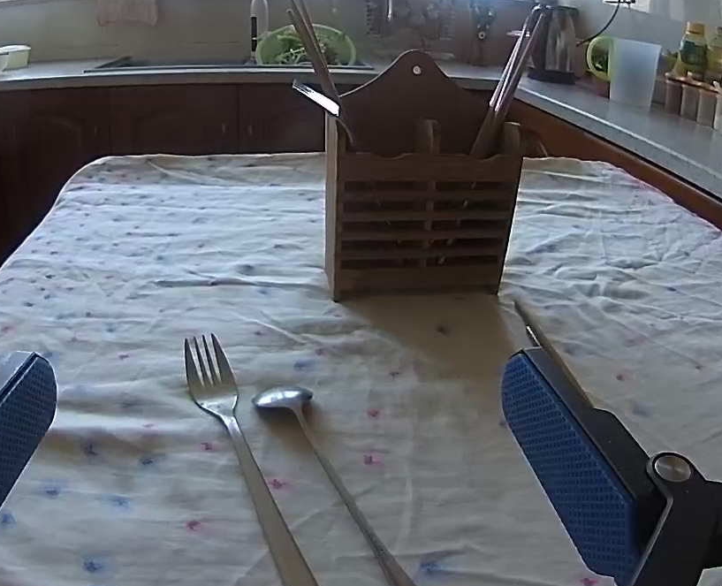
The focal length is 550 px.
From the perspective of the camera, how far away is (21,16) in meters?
1.544

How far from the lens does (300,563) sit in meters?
0.219

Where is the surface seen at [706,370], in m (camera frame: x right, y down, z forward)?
(0.262, 0.070, 0.351)

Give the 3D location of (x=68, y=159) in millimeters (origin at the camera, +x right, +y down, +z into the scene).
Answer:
(-801, -350, 1314)

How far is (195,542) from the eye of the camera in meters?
0.221

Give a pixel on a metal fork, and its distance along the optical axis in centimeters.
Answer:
[252,466], 26.6 centimeters

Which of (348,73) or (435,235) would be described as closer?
(435,235)

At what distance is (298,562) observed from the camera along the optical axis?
0.220 metres

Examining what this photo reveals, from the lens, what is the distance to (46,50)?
160.9 centimetres

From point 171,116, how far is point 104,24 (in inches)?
27.32

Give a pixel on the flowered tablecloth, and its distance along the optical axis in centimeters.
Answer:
(141, 572), 20.0 centimeters

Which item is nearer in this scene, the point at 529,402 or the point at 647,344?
the point at 529,402

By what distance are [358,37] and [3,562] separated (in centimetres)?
185.7

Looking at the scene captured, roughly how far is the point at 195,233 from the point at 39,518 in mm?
342

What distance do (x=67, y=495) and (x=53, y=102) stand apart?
4.435 feet

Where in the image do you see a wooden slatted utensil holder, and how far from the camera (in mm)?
(424, 227), 409 mm

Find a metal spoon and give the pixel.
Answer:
(345, 501)

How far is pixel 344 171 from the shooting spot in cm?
37.6

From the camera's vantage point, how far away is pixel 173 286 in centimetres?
41.6

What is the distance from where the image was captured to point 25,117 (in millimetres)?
1234
